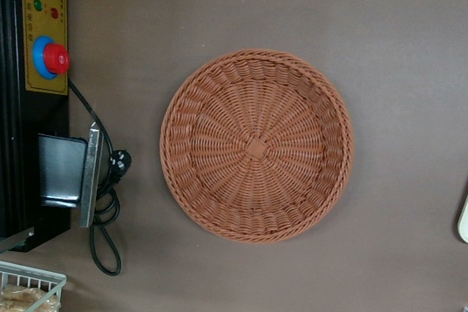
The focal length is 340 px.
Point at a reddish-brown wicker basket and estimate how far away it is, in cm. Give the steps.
Pixel: (257, 138)
Opposite edges: (159, 146), (353, 146)
Span in the image = 353 - 159 = 194 px
Actual span ≈ 29.4 cm
Depth = focal length · actual span / span in the image = 340 · 29.4 / 194 = 51.5 cm
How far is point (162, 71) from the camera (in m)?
0.545
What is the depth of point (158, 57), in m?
0.541
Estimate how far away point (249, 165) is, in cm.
55.5
